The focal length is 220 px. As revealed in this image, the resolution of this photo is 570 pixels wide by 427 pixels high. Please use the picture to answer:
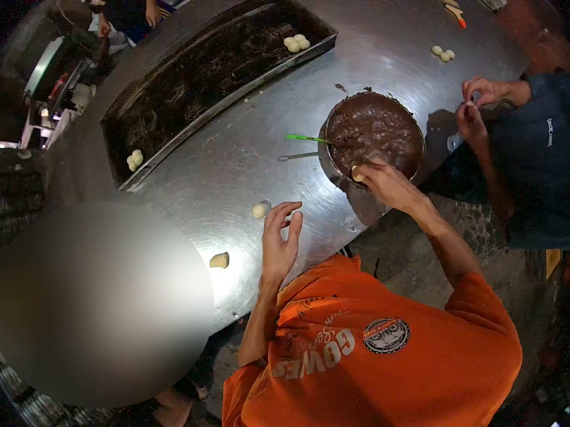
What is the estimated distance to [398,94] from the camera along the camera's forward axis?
490 mm

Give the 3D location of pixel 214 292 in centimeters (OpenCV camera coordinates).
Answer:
(-20.3, 22.5, 57.5)

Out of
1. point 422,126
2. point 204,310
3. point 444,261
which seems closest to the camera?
point 444,261

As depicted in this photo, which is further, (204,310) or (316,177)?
(204,310)

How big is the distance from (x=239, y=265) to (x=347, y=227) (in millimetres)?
294

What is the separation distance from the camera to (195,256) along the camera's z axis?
582mm

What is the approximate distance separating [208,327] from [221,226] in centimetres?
33.3

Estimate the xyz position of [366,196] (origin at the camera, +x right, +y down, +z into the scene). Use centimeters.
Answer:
(19.9, -4.2, 51.2)

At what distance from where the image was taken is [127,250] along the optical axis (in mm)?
606

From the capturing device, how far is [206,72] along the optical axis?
55.3cm

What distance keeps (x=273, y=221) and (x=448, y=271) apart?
350 millimetres

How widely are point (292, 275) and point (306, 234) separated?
115mm

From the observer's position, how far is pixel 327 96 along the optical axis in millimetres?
517

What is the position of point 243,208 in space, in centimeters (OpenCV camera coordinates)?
(-10.6, -1.2, 56.0)

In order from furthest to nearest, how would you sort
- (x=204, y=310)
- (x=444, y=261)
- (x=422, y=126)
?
(x=204, y=310), (x=422, y=126), (x=444, y=261)

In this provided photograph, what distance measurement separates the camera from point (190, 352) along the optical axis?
24.52 inches

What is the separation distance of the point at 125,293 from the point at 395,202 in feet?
2.990

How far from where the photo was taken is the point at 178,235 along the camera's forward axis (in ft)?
1.928

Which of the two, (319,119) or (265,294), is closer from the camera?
(265,294)

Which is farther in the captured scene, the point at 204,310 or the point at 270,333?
the point at 204,310

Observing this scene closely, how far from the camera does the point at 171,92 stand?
564 mm

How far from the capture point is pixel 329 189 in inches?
20.78

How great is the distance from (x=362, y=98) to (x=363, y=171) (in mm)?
205
